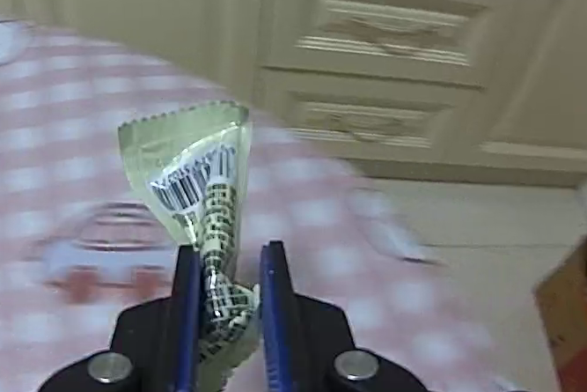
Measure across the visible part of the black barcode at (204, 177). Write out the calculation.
True size: about 2.4 cm
Edge pixels: (159, 201), (234, 162)
Size in the image = sqrt((234 - 159)^2 + (201 - 162)^2) = 85 px
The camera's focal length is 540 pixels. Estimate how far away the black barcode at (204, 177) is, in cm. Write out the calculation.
Depth = focal length * true size / size in the image = 540 * 2.4 / 85 = 15.2 cm
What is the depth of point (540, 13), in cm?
75.7
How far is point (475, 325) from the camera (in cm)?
19.5
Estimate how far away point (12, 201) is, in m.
0.222
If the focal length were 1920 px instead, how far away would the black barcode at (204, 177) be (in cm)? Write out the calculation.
Depth = focal length * true size / size in the image = 1920 * 2.4 / 85 = 54.2 cm
